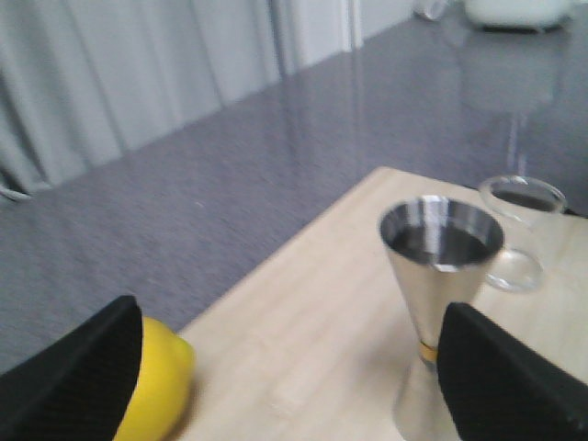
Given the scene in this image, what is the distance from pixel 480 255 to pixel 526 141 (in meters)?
0.421

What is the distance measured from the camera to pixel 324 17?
886 millimetres

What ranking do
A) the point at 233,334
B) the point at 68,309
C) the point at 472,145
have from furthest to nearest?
the point at 472,145 → the point at 68,309 → the point at 233,334

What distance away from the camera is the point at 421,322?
19.4cm

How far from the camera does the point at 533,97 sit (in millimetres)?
658

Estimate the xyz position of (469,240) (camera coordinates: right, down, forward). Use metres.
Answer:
(0.073, 0.016, 0.190)

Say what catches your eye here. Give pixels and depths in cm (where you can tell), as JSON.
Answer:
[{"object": "lemon", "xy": [161, 390], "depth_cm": 21.5}, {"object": "jigger", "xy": [441, 277], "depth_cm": 17.2}, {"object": "beaker", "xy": [519, 231]}]

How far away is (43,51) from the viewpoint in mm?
509

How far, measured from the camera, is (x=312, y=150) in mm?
573

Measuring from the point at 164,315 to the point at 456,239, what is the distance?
0.769 feet

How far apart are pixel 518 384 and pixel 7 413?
83 millimetres

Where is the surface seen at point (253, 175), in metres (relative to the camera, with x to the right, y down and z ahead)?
(-0.048, -0.030, 0.527)

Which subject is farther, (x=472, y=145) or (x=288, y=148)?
(x=288, y=148)

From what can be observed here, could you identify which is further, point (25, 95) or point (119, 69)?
point (119, 69)

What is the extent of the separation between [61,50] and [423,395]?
1.734 ft

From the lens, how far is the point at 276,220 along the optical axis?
442 mm

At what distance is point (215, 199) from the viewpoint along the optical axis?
1.596ft

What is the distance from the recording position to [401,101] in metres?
0.693
